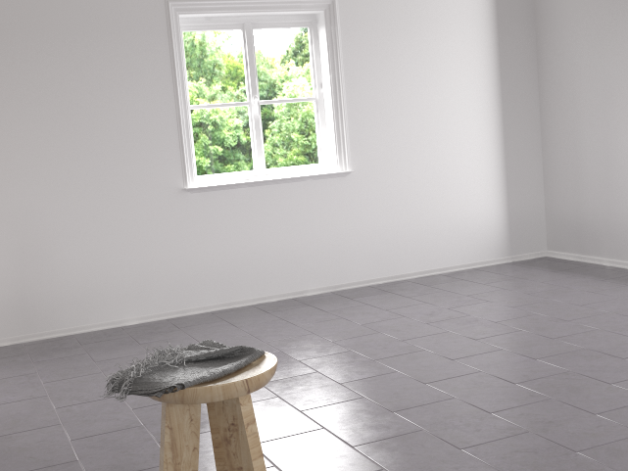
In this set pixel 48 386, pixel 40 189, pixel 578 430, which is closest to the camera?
pixel 578 430

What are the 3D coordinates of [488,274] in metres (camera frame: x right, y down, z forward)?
(1.29, 0.29, 6.44)

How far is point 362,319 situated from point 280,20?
2.29 metres

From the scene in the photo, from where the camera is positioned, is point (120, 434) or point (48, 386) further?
point (48, 386)

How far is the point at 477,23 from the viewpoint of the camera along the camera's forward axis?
6623 millimetres

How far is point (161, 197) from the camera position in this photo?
576 cm

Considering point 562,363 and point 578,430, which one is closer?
point 578,430

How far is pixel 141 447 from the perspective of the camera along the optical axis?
3.38 m

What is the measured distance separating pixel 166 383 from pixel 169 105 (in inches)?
140

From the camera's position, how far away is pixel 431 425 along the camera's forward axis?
3.35 m

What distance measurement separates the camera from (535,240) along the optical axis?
699cm

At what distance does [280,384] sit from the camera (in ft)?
13.4

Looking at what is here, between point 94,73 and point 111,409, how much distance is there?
2477 mm

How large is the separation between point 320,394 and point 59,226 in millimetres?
2447

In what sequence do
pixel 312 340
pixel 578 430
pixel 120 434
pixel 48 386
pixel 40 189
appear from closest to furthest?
pixel 578 430
pixel 120 434
pixel 48 386
pixel 312 340
pixel 40 189

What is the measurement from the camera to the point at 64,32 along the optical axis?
5.44 m

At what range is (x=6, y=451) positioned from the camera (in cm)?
347

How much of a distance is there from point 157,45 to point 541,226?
336 centimetres

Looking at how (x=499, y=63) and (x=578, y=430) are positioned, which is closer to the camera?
(x=578, y=430)

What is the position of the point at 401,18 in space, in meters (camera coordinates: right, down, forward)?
(0.64, -1.59, 6.36)

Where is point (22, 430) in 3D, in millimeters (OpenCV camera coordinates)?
(-1250, 835, 3724)

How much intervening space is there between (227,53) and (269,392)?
2.93m

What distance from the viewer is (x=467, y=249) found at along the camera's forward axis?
6742mm
